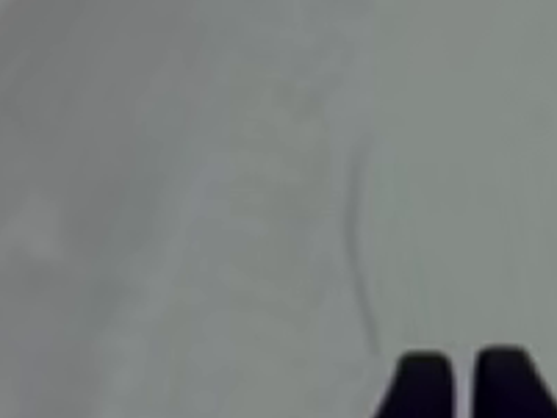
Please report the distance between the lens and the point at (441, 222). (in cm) 40.0 centimeters
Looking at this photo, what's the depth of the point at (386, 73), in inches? 18.1 inches
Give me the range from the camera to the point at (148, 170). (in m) 0.401 meters
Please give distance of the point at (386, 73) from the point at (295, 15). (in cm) 5.3 centimeters
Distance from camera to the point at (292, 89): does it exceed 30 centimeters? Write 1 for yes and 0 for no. 1
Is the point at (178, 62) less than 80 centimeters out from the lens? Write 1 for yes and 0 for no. 1
